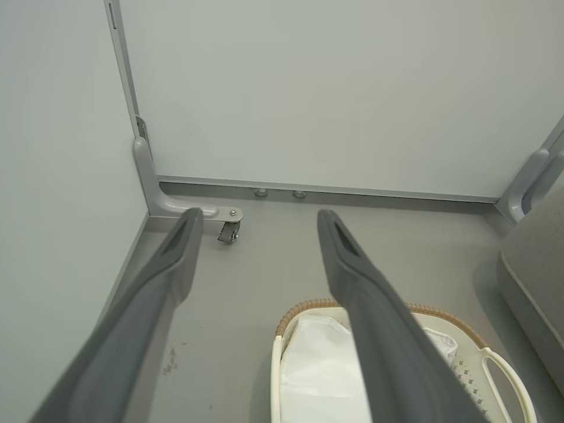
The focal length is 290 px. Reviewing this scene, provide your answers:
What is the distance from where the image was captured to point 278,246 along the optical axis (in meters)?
0.697

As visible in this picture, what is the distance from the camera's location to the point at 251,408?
0.452 m

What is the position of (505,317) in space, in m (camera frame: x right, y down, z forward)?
(0.469, 0.223, 0.637)

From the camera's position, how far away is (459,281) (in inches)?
27.30

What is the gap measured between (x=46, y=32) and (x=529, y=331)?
849mm

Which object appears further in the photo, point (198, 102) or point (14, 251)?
point (198, 102)

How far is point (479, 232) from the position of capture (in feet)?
2.712

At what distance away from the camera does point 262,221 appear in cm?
75.2

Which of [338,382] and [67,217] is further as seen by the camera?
[338,382]

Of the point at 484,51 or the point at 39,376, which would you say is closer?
the point at 39,376

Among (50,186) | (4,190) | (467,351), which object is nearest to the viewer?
(4,190)

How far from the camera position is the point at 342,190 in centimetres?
77.9

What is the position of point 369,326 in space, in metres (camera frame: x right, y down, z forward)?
(0.021, 0.027, 0.071)

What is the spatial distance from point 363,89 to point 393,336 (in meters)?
0.618

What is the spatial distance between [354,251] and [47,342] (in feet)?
1.288

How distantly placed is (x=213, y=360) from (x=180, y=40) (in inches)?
22.94

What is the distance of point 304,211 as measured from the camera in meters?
0.801

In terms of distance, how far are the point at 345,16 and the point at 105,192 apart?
0.505 m

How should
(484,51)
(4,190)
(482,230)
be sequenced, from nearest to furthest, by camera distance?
(4,190) < (484,51) < (482,230)

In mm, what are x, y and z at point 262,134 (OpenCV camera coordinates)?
(-42, -177, 649)

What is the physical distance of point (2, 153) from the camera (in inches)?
8.67

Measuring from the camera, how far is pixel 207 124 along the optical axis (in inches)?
24.47

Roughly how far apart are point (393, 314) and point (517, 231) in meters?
0.668
